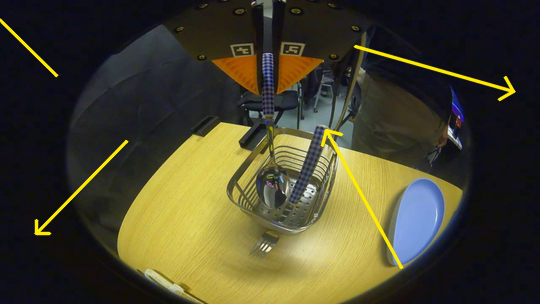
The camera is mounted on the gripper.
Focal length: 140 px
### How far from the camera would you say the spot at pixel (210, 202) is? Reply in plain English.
About 20.3 centimetres.

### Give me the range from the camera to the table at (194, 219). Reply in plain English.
17.8 centimetres from the camera.

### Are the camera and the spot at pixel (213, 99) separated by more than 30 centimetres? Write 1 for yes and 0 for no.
1

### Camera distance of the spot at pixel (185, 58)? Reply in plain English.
I'd say 38.8 centimetres.

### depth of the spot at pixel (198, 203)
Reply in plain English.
Close to 20.1 centimetres.

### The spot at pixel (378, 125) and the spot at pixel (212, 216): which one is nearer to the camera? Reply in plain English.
The spot at pixel (212, 216) is the nearer one.

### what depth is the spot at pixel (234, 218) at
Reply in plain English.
The spot at pixel (234, 218) sits about 18.0 centimetres away.

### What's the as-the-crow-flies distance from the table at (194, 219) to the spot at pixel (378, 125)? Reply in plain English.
Best guess: 51.6 centimetres.

